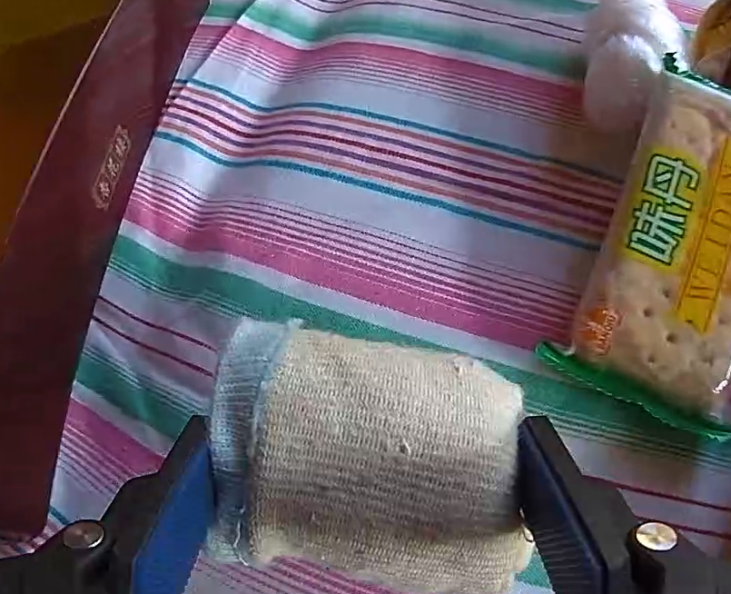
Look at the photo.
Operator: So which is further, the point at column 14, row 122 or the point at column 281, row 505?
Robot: point at column 14, row 122
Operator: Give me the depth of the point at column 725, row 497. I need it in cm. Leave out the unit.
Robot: 12.9
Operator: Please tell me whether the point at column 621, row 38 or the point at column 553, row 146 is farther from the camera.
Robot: point at column 553, row 146
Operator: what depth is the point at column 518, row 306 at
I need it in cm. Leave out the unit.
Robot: 16.4
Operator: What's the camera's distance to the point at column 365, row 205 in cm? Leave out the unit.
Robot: 18.5
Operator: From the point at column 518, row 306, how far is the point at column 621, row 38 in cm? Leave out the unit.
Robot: 10.1
